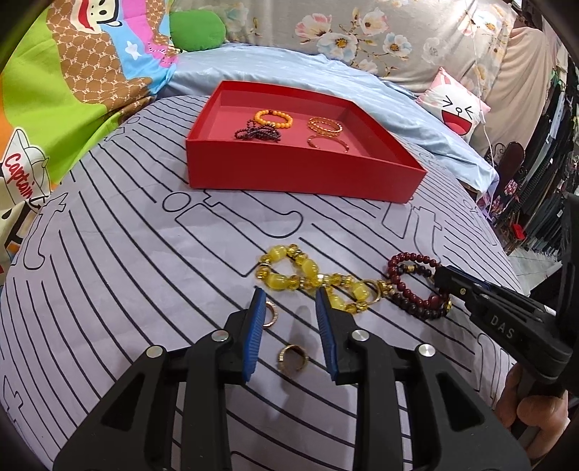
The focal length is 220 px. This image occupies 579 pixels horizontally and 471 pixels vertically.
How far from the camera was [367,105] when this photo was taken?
18.28 inches

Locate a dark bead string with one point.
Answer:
(257, 134)

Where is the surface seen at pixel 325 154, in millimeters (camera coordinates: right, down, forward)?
(30, -67, 174)

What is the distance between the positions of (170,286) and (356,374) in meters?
0.120

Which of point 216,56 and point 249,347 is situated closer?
point 249,347

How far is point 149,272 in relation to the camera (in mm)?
128

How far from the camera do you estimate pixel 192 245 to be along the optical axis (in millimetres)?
149

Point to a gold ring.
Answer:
(292, 358)

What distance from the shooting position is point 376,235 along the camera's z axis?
19.6 centimetres

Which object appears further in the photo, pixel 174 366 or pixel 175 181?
pixel 175 181

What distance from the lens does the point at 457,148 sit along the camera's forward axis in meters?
0.537

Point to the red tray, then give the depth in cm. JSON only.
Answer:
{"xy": [308, 174], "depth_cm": 18.9}

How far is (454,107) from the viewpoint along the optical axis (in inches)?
30.85

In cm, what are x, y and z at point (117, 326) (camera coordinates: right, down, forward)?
(-10.7, 5.7, 9.9)

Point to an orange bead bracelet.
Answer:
[273, 118]

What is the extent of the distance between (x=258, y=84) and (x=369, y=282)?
1.118 feet

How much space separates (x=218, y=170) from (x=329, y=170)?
0.095 m

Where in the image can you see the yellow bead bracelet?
(290, 270)

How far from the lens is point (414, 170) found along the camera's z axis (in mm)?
196

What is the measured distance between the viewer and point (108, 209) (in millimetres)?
148

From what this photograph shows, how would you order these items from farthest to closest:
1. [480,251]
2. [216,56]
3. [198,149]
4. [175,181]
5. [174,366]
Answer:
[216,56], [480,251], [175,181], [198,149], [174,366]

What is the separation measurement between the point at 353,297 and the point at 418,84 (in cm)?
142.4
